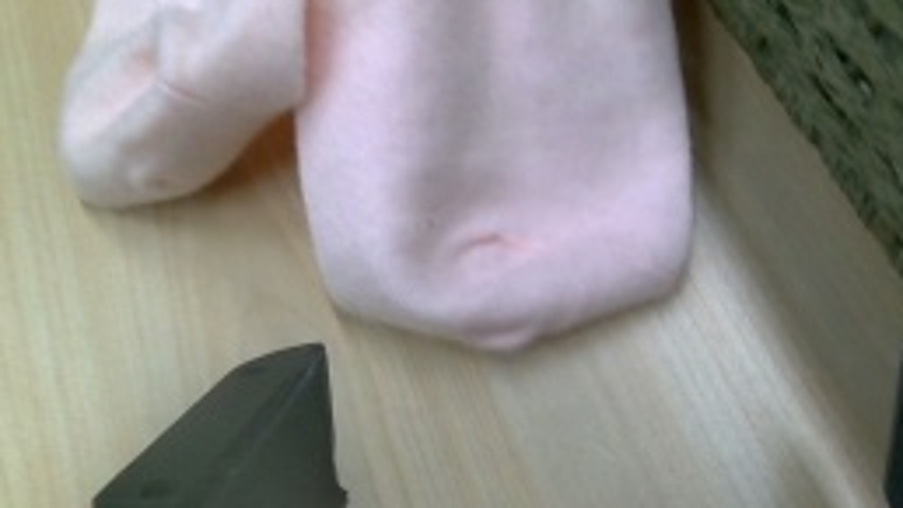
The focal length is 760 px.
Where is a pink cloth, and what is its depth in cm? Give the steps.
Pixel: (498, 145)
Edge pixels: (64, 134), (684, 134)
Span in the image = 684 - 64 = 620 px
Actual span: about 12.3 cm
Depth = focal length * actual span / span in the image = 760 * 12.3 / 620 = 15.1 cm
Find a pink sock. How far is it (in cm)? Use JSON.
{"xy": [187, 68], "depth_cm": 12.9}
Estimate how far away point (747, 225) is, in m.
0.148
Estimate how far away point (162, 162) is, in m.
0.142
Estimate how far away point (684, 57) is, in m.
0.161
